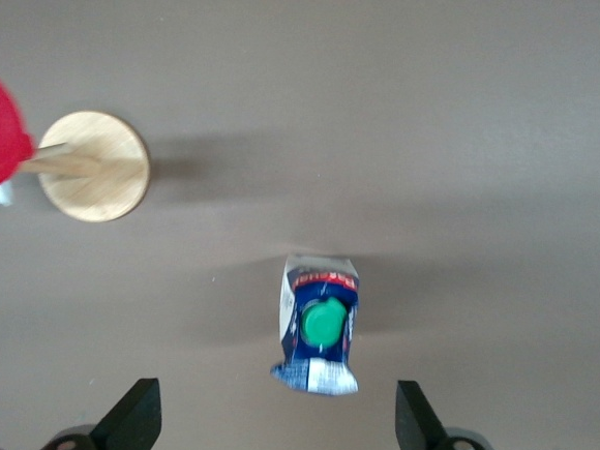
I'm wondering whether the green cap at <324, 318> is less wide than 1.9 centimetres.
no
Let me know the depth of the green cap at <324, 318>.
approx. 29.9 centimetres
